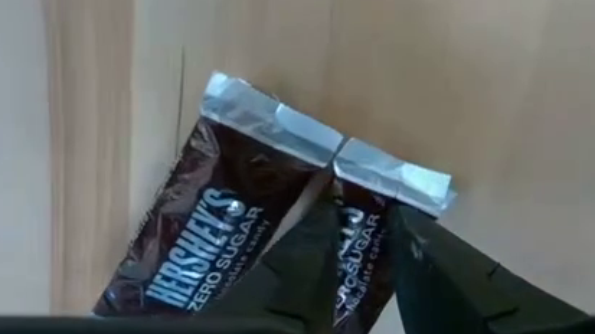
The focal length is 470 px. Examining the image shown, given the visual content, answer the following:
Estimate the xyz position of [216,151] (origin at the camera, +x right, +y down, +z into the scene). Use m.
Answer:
(-0.017, -0.003, 0.102)

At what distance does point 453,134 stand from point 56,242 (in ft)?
0.35

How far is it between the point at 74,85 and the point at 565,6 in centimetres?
11.2

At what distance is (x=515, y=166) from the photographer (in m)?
0.11

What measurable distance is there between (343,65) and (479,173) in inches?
1.65

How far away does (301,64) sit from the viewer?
0.342 ft

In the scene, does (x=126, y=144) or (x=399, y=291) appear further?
(x=126, y=144)

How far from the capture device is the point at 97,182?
12.2 cm

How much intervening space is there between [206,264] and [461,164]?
0.06 m

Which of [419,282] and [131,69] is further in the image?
[131,69]

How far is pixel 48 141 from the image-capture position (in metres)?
0.12

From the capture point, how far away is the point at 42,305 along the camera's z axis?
141 mm

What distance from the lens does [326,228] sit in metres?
0.09

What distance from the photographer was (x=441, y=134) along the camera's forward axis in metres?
0.11

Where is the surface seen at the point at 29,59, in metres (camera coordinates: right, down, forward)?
(-0.062, -0.025, 0.111)

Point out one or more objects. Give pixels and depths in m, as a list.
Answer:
- brown candy [355,261]: 0.109 m

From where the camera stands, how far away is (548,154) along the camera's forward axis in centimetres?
10.6
